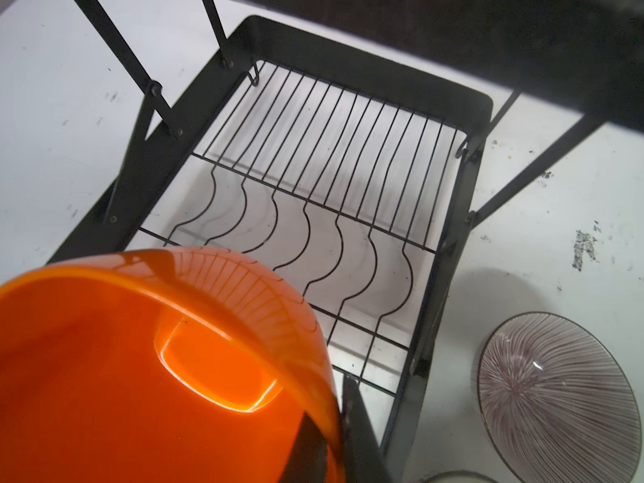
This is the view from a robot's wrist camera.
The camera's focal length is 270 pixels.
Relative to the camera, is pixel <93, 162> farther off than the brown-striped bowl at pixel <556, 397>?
yes
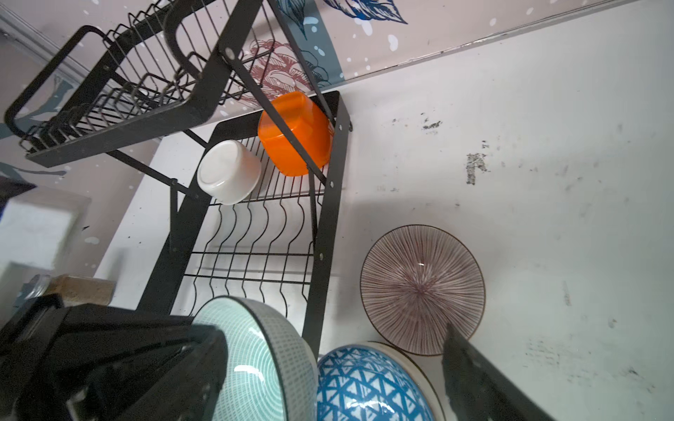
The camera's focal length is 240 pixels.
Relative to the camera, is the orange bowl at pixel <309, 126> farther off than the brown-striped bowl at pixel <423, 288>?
yes
